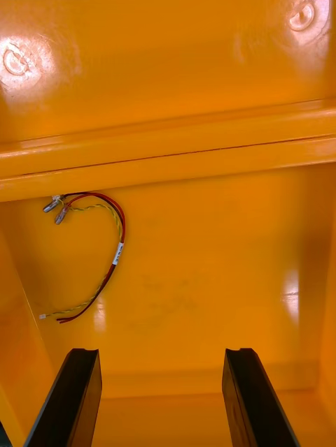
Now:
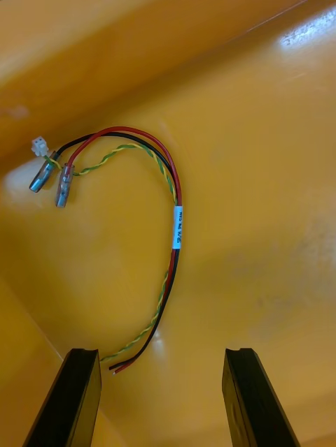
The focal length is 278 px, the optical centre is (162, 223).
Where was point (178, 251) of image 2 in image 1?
[114, 265]
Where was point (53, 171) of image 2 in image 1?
[58, 205]
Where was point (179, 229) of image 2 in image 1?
[118, 254]
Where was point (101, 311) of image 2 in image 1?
[62, 285]
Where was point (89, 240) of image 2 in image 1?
[67, 245]
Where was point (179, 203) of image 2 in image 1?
[122, 241]
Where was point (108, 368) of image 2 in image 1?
[56, 319]
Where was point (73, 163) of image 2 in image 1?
[71, 204]
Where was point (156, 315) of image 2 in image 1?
[93, 296]
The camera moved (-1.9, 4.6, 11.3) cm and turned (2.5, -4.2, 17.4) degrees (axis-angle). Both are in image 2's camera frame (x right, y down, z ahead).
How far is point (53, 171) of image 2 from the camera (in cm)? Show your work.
Match in image 1: (58, 205)
Lens distortion: small
Corrected for the turn = (58, 205) rotated by (-2.5, 4.2, -17.4) degrees = (82, 245)
Disparity in y = 245 - 171 = 74 px
Pixels from centre = 245 - 223 = 22 px
Depth = (focal length × move down - pixels from centre × move ahead) / disparity = (278 × 4.6 - 22 × 11.3) / 74 = (1278.8 - 248.6) / 74 = 1030.2 / 74 = 13.9 cm
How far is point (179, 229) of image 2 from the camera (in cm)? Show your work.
Match in image 1: (118, 254)
Lens distortion: small
Corrected for the turn = (118, 254) rotated by (-2.5, 4.2, -17.4) degrees = (151, 275)
Disparity in y = 275 - 229 = 46 px
Pixels from centre = 275 - 223 = 52 px
Depth = (focal length × move down - pixels from centre × move ahead) / disparity = (278 × 4.6 - 52 × 11.3) / 46 = (1278.8 - 587.6) / 46 = 691.2 / 46 = 15.0 cm
